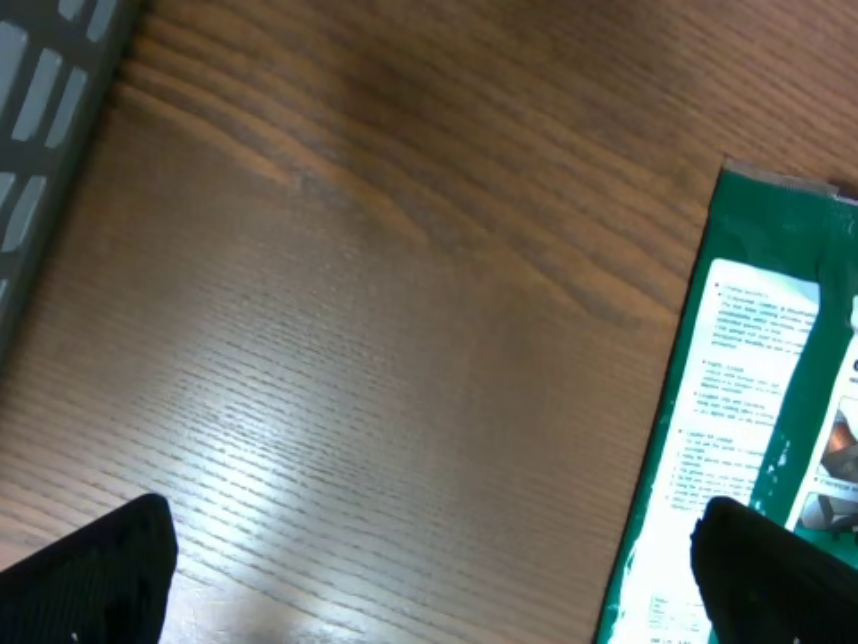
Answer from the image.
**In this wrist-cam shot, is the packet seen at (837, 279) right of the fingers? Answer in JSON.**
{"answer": true}

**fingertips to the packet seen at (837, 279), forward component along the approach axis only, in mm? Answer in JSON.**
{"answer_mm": 182}

